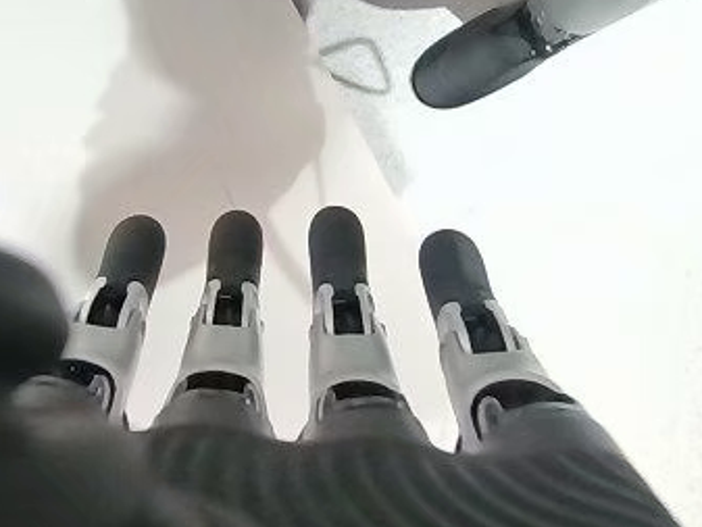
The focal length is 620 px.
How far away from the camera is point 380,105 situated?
0.593 metres

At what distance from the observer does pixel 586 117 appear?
0.581 m

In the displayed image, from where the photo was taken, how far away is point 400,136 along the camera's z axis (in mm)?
599

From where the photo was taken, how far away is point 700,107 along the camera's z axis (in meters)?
0.571

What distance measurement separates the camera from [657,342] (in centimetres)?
62.7

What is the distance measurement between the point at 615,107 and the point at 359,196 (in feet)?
0.810

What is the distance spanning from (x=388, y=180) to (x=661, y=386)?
31.2 centimetres

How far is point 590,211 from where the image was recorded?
0.601 metres

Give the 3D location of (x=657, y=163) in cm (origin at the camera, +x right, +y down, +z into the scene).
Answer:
(25.5, -8.7, 58.5)

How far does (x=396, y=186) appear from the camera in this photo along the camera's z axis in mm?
613

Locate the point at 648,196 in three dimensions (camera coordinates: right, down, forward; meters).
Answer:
(0.251, -0.059, 0.593)

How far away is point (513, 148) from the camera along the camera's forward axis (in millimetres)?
594

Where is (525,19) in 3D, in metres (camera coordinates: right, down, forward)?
(0.135, -0.194, 0.521)

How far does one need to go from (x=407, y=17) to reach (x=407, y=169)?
13.7 cm

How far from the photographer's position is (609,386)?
2.105ft
